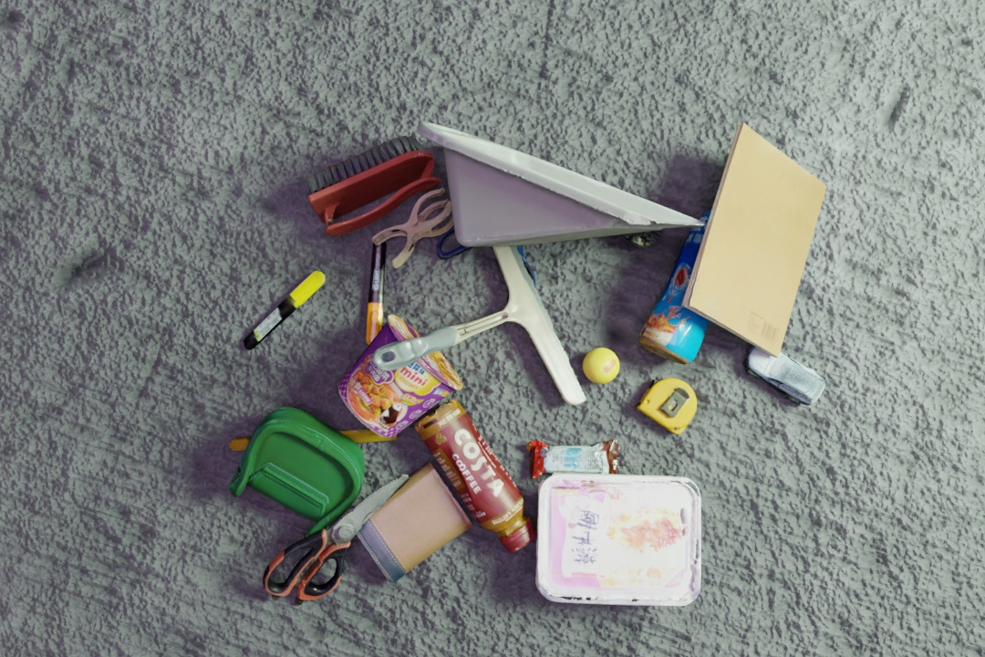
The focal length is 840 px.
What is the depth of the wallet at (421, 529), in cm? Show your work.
Edge pixels: (368, 553), (452, 493)
True size across the view ≈ 11.4 cm
Size in the image = √((452 − 368)² + (553 − 493)²) = 103 px
Depth = focal length × true size ÷ size in the image = 840 × 11.4 ÷ 103 = 93.0 cm
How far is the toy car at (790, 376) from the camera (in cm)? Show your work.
Edge pixels: (748, 353), (821, 395)
True size across the view ≈ 9.4 cm
Size in the image = √((821 − 748)² + (395 − 353)²) = 84 px
Depth = focal length × true size ÷ size in the image = 840 × 9.4 ÷ 84 = 94.0 cm
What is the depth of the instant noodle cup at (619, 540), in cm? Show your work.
Edge pixels: (536, 541), (702, 541)
True size across the view ≈ 18.1 cm
Size in the image = 702 − 536 = 166 px
Depth = focal length × true size ÷ size in the image = 840 × 18.1 ÷ 166 = 91.6 cm
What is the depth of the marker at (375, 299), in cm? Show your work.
Edge pixels: (374, 244), (371, 342)
True size across the view ≈ 11.2 cm
Size in the image = √((374 − 371)² + (342 − 244)²) = 98 px
Depth = focal length × true size ÷ size in the image = 840 × 11.2 ÷ 98 = 96.0 cm
